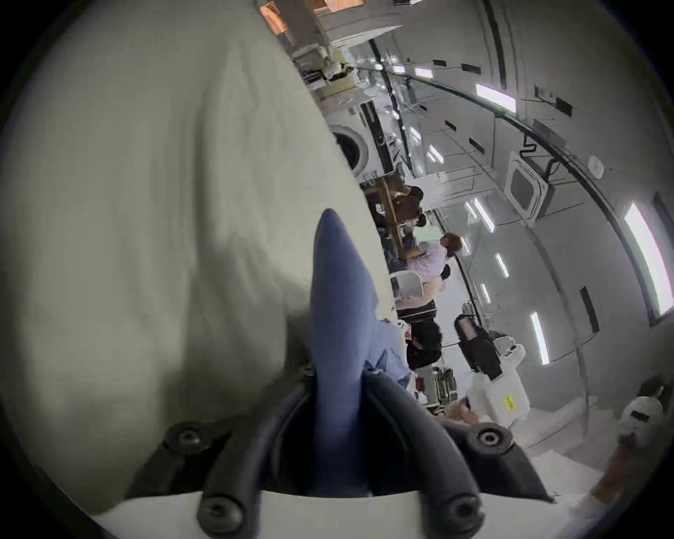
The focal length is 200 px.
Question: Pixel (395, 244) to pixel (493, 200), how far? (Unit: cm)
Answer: 706.0

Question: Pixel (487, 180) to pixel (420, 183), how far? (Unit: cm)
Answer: 265.5

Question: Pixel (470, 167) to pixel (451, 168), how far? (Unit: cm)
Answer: 72.8

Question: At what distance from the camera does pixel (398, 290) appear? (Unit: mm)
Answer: 1718

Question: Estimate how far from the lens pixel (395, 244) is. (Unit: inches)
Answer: 78.8

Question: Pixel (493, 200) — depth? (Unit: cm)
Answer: 586.9

